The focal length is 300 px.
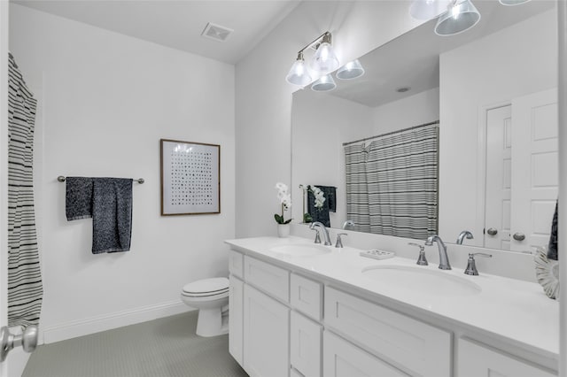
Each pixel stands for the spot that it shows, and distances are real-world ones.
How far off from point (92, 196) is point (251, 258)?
160 cm

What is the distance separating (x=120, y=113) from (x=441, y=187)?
2611mm

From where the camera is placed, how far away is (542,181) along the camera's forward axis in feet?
3.41

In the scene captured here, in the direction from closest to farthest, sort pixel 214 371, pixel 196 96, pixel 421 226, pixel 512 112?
pixel 512 112 → pixel 421 226 → pixel 214 371 → pixel 196 96

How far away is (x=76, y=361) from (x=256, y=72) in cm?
273

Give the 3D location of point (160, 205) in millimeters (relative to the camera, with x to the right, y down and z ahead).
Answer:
(-1167, 164, 2816)

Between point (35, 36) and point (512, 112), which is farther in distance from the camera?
point (35, 36)

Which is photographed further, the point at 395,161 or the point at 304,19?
the point at 304,19

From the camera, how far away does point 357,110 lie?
182cm

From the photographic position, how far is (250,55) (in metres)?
2.95

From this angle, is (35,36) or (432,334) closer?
(432,334)

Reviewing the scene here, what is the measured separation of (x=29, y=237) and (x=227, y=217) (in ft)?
5.48

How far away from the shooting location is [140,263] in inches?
107

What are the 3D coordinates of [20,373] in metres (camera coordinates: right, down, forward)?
(-1.68, 1.18, 1.89)

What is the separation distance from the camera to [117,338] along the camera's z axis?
7.89ft

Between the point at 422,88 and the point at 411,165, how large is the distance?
38 centimetres

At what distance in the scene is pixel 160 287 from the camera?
2.82m

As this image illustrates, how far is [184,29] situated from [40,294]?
228cm

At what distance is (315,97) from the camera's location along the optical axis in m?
2.13

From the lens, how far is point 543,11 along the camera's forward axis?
3.48 ft

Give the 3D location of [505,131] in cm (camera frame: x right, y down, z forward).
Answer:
(87, -22, 115)

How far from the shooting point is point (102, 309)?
8.36ft

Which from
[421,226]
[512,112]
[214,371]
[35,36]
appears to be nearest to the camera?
[512,112]
